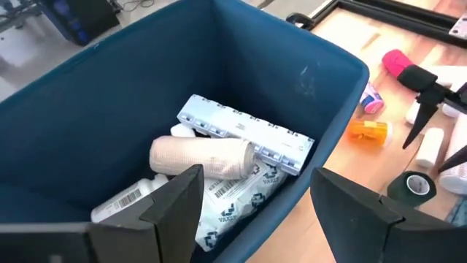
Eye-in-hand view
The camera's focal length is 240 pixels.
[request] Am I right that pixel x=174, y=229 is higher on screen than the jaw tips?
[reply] No.
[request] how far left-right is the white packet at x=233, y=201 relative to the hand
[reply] From here, 13 millimeters left.
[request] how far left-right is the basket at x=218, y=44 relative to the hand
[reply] From here, 40 millimeters left.
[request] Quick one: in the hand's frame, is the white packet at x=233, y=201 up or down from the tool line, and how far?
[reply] The up/down move of the end effector in its own frame that lines it up with the white packet at x=233, y=201 is 151 millimeters down.
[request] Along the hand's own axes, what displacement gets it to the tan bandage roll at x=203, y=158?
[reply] Move the gripper 56 millimeters left, 90 millimeters down and 203 millimeters forward.
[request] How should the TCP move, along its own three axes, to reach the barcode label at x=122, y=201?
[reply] The hand-frame displacement from the fingertips to the barcode label at x=122, y=201 is 197 millimeters left, 182 millimeters down and 228 millimeters forward.
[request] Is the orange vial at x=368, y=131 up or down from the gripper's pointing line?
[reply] In the end effector's frame, the vertical direction toward the orange vial at x=368, y=131 is down.
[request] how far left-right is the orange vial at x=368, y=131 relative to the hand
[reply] From here, 239 millimeters right.
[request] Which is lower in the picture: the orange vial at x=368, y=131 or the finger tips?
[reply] The finger tips are lower in the picture.
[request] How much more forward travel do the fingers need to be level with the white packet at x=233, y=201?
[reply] That'd be 189 millimeters.
